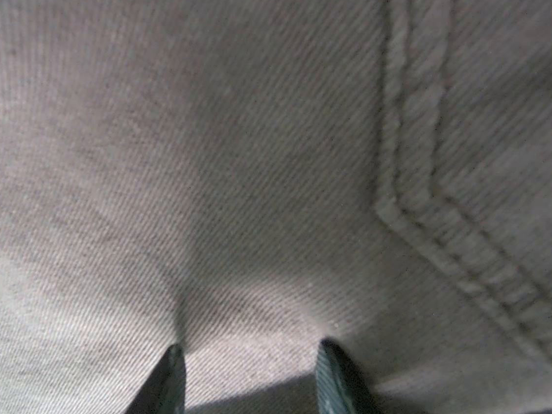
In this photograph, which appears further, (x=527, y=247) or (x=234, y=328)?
(x=234, y=328)

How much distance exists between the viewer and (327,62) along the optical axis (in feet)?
0.207

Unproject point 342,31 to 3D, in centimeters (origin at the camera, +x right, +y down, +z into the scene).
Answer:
(1.2, -3.1, 6.0)

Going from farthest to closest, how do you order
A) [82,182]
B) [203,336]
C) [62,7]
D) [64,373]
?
1. [64,373]
2. [203,336]
3. [82,182]
4. [62,7]

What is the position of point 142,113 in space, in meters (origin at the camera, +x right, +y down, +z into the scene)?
(-0.031, -0.020, 0.073)

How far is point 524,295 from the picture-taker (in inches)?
3.14

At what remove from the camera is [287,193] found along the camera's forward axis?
0.256 feet

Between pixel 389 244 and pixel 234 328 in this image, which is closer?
pixel 389 244

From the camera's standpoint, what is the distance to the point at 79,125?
0.076 m

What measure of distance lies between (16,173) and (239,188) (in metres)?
0.063

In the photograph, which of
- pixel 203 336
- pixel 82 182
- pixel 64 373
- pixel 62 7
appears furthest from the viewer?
pixel 64 373

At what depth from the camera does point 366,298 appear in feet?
0.291

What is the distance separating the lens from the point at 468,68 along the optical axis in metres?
0.060

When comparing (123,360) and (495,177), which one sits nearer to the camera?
(495,177)

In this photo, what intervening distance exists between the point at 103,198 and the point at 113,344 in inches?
2.19

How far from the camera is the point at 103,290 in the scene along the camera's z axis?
103 mm

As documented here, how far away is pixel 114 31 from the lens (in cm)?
6.5

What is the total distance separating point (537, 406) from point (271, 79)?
10.2cm

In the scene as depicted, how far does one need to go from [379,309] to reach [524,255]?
33 mm

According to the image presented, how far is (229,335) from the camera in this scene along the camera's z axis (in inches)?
4.07

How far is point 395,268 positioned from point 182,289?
5.8cm

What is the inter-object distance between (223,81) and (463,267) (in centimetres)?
6.6

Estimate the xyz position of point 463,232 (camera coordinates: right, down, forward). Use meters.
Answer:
(0.040, 0.005, 0.075)
